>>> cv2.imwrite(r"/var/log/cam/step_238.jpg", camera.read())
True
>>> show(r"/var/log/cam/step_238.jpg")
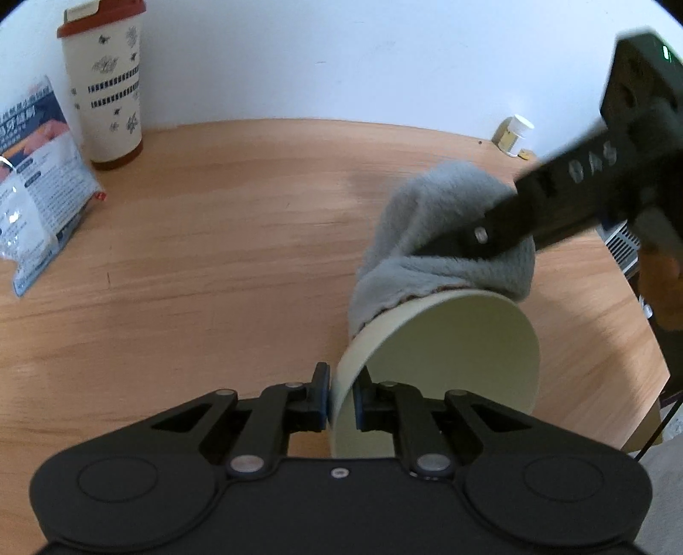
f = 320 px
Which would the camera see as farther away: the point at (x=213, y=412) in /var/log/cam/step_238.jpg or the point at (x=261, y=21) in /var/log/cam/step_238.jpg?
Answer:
the point at (x=261, y=21) in /var/log/cam/step_238.jpg
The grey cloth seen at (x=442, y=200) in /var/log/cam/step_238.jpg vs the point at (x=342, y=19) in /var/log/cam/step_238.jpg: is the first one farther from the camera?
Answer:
no
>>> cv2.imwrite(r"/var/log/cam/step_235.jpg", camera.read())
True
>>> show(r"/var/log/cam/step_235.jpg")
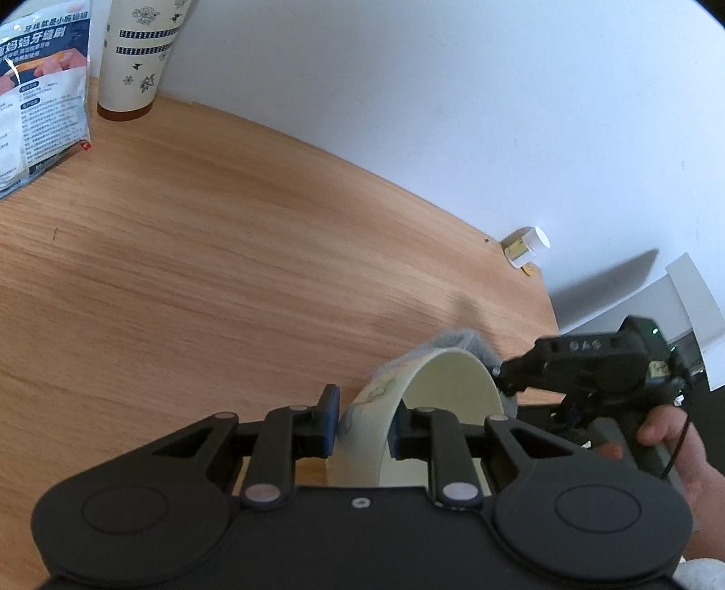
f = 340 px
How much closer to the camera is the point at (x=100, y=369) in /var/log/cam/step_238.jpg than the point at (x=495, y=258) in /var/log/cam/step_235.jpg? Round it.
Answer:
12 in
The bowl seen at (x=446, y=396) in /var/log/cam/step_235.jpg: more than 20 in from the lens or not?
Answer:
no
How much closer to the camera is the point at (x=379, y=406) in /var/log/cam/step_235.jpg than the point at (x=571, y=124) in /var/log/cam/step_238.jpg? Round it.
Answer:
13 in
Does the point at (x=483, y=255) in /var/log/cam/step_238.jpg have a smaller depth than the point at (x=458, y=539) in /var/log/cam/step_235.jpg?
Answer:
no
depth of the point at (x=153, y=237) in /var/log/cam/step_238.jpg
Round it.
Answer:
9 in
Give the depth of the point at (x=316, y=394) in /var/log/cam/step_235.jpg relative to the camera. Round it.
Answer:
9 in
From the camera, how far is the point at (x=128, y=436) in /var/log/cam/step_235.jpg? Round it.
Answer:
6 in
